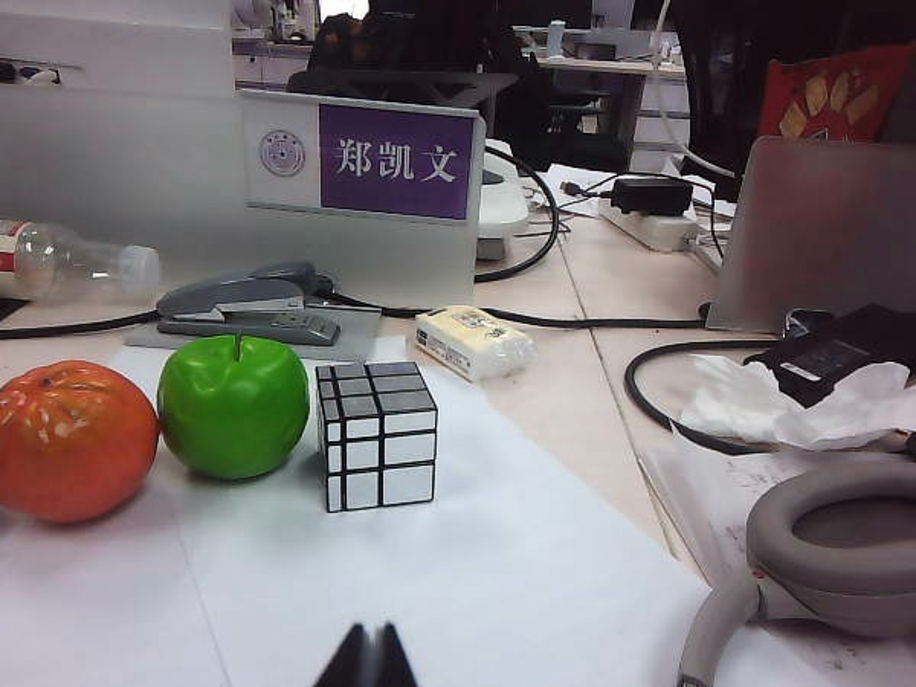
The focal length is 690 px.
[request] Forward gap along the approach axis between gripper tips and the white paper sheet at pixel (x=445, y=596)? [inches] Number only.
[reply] 6.0
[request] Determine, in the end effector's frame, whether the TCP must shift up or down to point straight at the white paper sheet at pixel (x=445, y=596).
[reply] down
